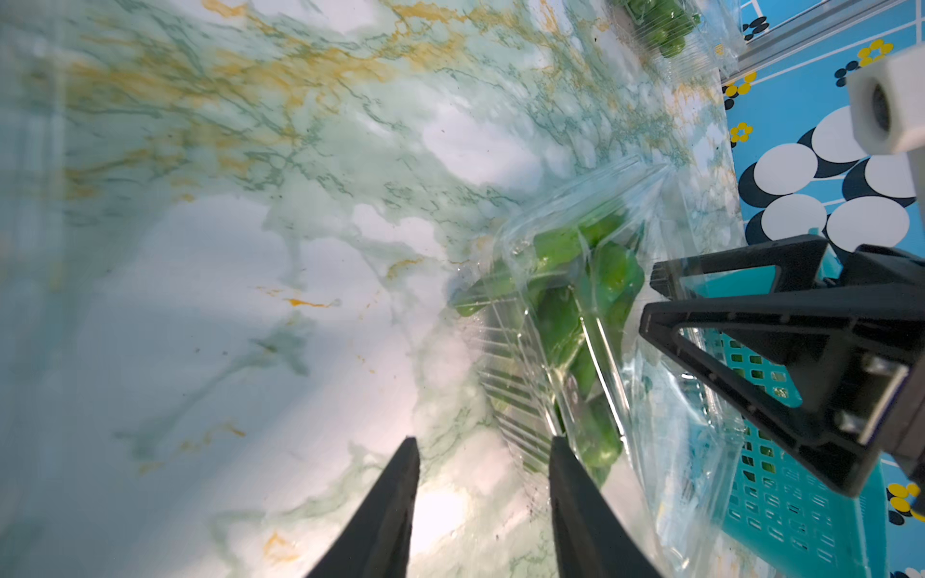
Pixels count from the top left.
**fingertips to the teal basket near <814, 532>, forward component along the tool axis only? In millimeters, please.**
Roughly 59 millimeters

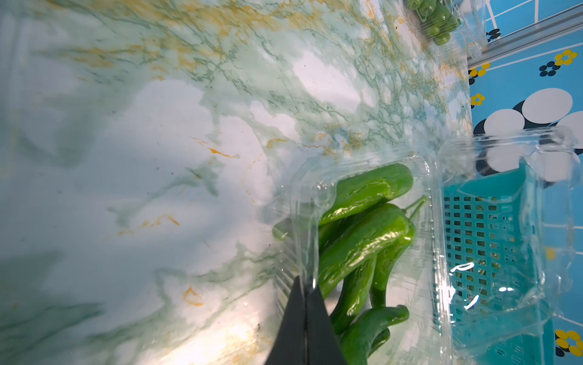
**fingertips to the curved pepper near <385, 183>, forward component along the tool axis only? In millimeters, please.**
Roughly 60 millimeters

